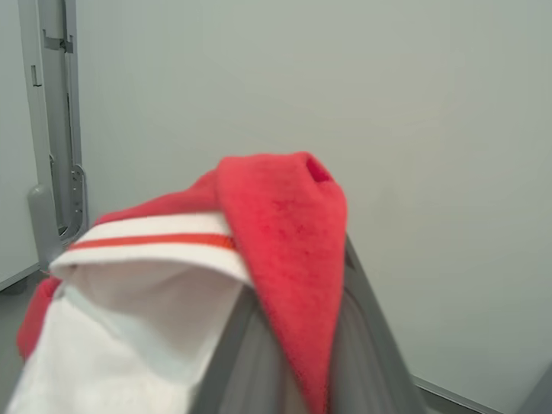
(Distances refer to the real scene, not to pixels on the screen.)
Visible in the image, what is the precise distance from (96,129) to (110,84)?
10.4 cm

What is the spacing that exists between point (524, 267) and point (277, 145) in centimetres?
41.5

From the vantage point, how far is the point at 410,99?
20.71 inches

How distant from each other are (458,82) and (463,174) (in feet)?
0.415

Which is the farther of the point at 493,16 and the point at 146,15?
the point at 146,15

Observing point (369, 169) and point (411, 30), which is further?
point (369, 169)

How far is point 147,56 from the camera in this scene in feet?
2.208

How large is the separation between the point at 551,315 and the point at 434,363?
0.200 m

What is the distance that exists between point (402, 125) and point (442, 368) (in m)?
0.415

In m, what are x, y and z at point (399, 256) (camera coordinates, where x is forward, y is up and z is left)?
(0.604, -0.080, -0.198)

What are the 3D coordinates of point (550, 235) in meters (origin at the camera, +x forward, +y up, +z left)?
(0.505, -0.039, -0.379)

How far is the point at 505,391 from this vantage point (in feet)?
1.947

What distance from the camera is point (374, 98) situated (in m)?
0.545

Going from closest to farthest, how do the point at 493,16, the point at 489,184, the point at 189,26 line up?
the point at 493,16 → the point at 489,184 → the point at 189,26

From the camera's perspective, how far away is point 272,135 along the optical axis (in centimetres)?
63.1

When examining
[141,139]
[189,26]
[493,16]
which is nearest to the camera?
[493,16]

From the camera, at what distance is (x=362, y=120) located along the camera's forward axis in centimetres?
56.3

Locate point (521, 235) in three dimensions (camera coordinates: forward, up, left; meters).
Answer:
(0.520, -0.040, -0.347)

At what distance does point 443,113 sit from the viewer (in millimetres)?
515

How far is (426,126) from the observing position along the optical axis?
0.529 metres

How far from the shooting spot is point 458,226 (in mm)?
553

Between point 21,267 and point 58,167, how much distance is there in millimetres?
207

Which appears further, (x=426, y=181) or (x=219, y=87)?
(x=219, y=87)
